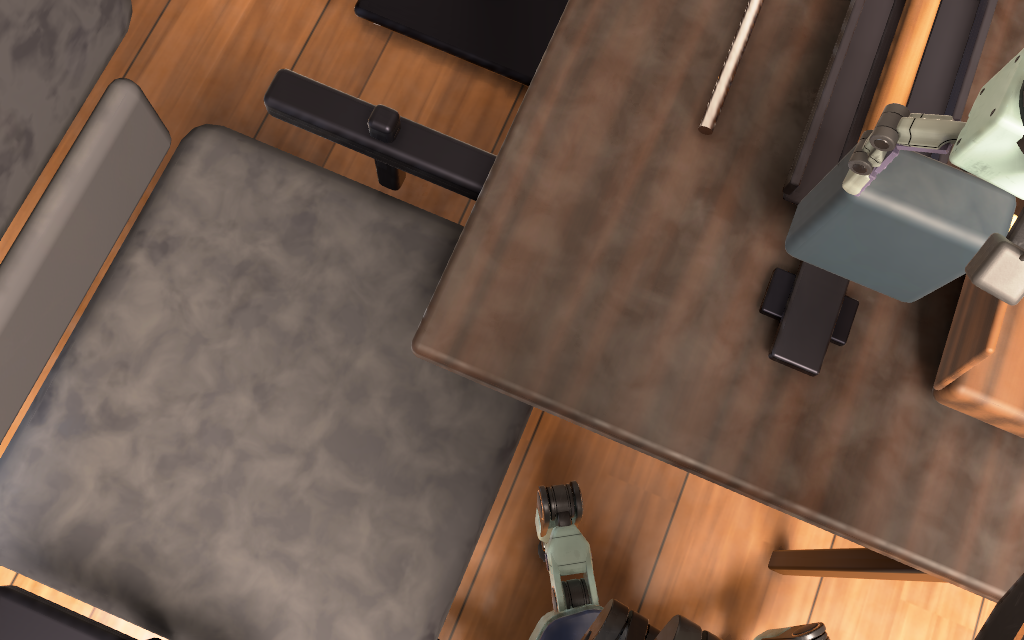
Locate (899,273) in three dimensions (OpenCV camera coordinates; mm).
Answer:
(328, -39, 781)

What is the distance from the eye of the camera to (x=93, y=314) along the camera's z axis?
107.2 centimetres

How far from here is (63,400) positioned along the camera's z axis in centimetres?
104.0

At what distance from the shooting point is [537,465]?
1.626 m

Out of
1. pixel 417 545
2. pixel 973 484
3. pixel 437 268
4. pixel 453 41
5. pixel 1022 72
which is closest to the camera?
pixel 1022 72

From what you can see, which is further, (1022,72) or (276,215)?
(276,215)

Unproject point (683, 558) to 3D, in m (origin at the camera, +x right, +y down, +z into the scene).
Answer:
(0.298, 0.415, 1.602)

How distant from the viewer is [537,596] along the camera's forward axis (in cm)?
157.0

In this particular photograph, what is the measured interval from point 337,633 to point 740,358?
52.0cm

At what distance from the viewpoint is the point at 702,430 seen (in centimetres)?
89.2

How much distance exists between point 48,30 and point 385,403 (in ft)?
1.704

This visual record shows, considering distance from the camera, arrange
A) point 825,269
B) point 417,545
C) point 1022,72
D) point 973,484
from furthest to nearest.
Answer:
point 417,545 > point 973,484 > point 825,269 > point 1022,72

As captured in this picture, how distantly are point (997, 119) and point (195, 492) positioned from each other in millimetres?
875

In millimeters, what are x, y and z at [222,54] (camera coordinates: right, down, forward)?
(-560, -514, 1784)

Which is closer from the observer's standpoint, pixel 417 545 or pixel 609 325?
pixel 609 325

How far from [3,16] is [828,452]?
31.19 inches

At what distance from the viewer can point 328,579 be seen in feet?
3.317

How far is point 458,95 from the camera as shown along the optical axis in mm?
1796

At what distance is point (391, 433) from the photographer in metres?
1.056

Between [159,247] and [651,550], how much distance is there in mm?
966

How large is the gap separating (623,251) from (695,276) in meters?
0.077

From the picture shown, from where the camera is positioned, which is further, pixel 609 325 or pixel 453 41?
pixel 453 41

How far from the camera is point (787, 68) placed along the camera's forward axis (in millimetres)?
999
